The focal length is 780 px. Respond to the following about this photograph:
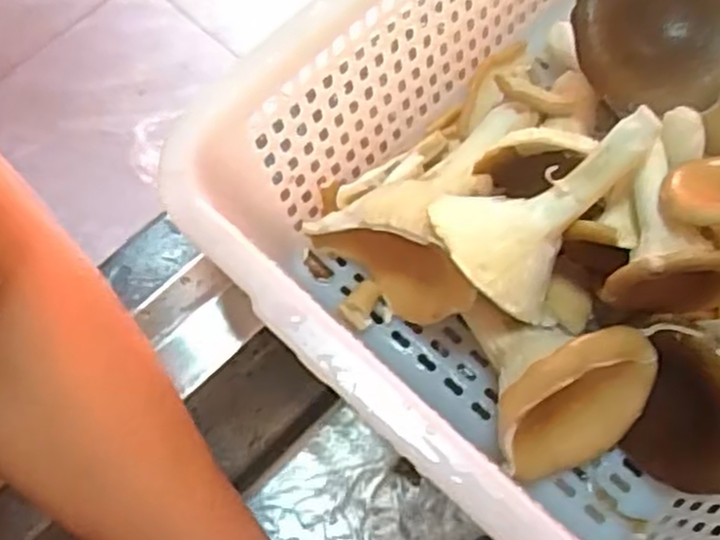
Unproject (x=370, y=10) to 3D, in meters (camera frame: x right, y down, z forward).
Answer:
(0.005, -0.121, 0.369)

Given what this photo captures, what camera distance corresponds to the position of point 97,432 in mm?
300

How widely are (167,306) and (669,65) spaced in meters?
0.281

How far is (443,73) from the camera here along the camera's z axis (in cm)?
44.1

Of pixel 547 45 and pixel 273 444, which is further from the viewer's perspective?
pixel 273 444

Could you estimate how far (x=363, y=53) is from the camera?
382mm

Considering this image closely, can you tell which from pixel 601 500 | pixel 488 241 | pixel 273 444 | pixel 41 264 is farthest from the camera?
pixel 273 444

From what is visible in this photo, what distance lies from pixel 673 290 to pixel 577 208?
0.179 feet

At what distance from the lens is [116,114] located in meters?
1.424

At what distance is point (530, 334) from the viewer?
1.185ft

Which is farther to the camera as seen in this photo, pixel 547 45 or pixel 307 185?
pixel 547 45

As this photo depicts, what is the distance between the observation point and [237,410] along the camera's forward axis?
0.484 meters

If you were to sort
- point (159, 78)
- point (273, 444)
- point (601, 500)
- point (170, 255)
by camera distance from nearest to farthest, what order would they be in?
point (601, 500) → point (170, 255) → point (273, 444) → point (159, 78)

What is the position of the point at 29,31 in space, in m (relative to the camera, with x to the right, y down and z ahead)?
(-0.617, -0.445, 1.508)

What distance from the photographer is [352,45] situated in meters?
0.373

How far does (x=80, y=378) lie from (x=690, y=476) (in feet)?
0.868

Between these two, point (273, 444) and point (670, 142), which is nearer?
point (670, 142)

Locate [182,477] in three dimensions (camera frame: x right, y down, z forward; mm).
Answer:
(-71, 83, 312)

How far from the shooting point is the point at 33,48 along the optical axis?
1.505 meters

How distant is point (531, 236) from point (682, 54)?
12.1 cm

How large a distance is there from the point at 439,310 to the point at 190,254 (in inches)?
5.46

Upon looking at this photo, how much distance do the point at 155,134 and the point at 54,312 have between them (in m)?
0.914

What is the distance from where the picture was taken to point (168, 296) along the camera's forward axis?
41.8 cm
